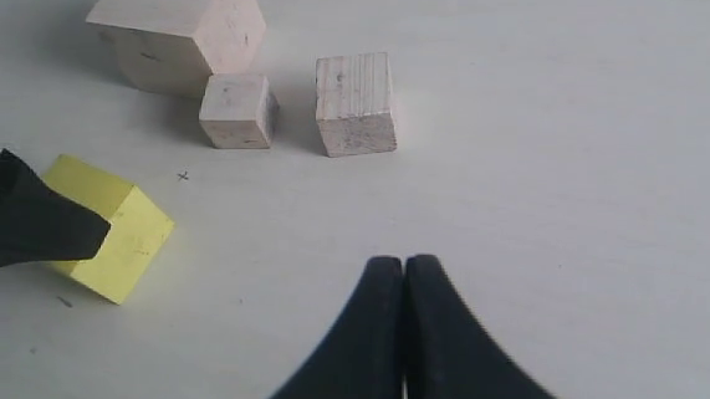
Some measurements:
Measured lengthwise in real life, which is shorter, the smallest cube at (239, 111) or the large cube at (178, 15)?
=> smallest cube
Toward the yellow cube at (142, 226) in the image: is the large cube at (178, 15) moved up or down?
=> down
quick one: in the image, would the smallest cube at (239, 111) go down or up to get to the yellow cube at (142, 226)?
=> down
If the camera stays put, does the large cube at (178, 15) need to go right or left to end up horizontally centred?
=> right
